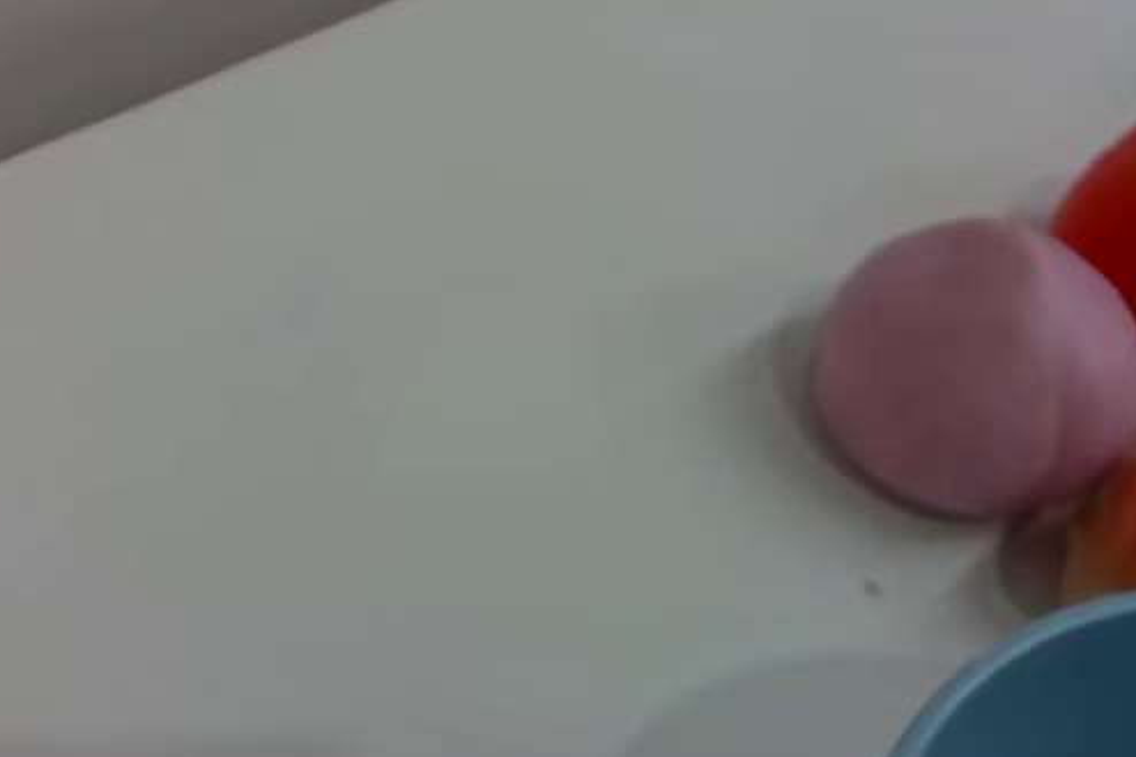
the pink ball real width (mm) ... 63
